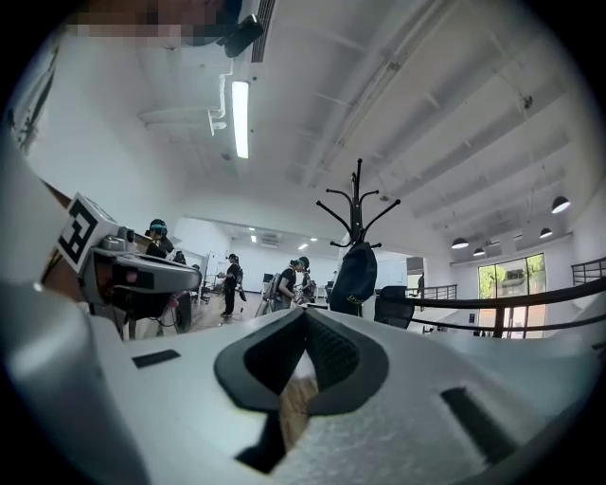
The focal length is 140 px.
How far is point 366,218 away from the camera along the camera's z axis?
3573mm

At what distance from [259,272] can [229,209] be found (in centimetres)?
277.4

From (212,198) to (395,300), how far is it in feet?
12.617

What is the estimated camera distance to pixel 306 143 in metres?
2.327

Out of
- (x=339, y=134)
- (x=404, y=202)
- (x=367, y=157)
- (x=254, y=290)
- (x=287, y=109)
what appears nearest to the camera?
(x=287, y=109)

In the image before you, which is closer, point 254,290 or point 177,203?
point 177,203

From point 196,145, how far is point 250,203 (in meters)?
1.653

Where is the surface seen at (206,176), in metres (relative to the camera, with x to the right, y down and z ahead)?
(-2.352, -1.538, 2.902)

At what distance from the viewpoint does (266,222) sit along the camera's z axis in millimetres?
3166

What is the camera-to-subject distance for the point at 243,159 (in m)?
2.606

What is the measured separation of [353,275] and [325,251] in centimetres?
484.0

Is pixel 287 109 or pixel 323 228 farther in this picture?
pixel 323 228

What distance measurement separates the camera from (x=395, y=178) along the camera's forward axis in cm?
286.5

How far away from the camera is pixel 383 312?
4.698 ft

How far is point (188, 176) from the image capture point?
2.759m

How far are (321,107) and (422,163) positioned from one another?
7.692 ft

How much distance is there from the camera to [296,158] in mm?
2697

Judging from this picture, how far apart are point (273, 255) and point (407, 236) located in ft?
15.151

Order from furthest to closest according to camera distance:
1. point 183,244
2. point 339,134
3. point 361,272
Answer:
point 183,244 > point 339,134 > point 361,272

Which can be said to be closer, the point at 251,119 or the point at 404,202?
the point at 251,119

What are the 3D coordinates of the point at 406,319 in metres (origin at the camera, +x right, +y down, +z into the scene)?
(1.044, 0.811, 1.165)

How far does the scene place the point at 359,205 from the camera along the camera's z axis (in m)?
0.674

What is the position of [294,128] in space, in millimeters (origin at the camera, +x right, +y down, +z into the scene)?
(-155, -1865, 2026)
